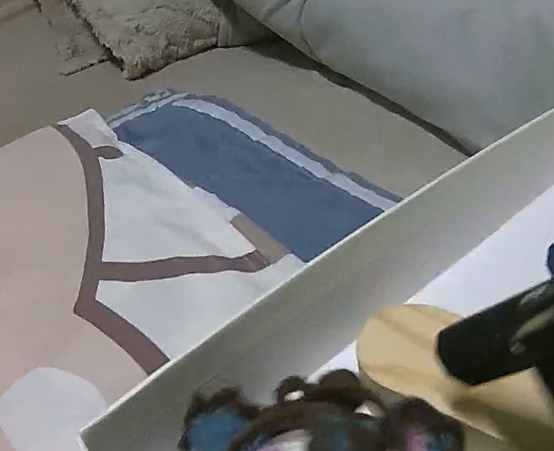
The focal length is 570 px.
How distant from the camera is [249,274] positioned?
0.259 m

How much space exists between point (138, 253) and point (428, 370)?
0.524 ft

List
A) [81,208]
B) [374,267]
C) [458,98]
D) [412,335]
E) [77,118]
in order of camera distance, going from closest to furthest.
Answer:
1. [412,335]
2. [374,267]
3. [81,208]
4. [458,98]
5. [77,118]

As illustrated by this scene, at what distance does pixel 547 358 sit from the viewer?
90 mm

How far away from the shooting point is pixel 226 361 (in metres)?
0.184

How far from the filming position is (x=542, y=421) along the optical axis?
0.527 feet

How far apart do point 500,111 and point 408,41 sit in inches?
3.48

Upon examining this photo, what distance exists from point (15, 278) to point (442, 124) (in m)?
0.290

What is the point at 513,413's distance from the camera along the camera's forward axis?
165 mm

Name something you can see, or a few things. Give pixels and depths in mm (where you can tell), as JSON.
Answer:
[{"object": "white shallow box", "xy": [317, 282], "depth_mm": 203}, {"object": "pale wooden oval block", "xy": [477, 397]}]

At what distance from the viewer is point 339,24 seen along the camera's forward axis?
438mm

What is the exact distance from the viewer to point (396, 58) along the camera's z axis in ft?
1.312

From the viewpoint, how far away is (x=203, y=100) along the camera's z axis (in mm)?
425

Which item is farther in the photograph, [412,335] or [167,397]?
[412,335]

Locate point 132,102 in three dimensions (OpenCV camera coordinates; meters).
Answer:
(-0.135, -0.120, 0.521)

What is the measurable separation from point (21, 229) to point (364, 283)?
8.47 inches

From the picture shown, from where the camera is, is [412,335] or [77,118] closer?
[412,335]

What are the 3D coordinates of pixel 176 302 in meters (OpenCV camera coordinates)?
(-0.045, 0.034, 0.254)
